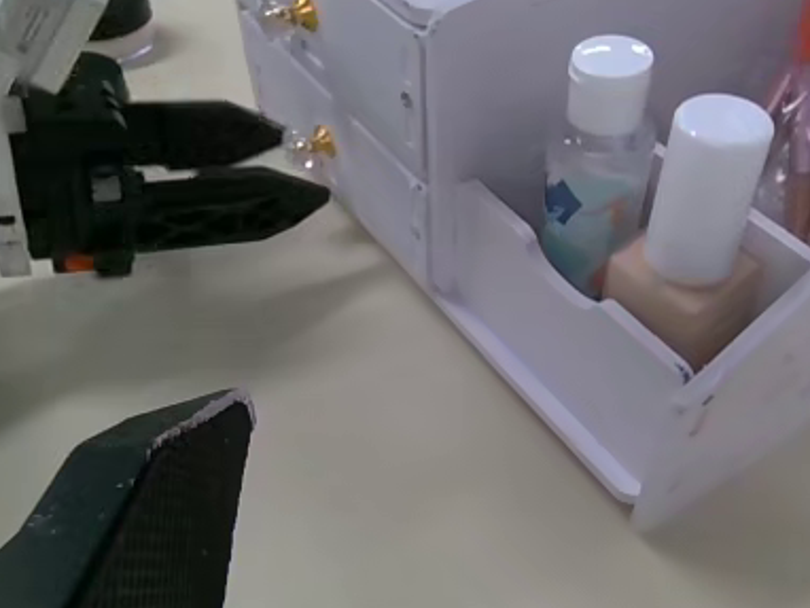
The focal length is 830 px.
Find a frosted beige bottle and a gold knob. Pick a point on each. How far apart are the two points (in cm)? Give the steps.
Frosted beige bottle: pixel (685, 280), depth ≈ 22.8 cm
Gold knob: pixel (300, 15), depth ≈ 29.4 cm
Gap in the image plane ≈ 15.5 cm
Depth gap = 29.4 - 22.8 = 6.6 cm
Distance = sqrt(gap in the image plane^2 + depth gap^2) = sqrt(15.5^2 + 6.6^2) = 16.8 cm
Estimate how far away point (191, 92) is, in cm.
42.6
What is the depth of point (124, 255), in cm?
29.1
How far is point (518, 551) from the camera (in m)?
0.260
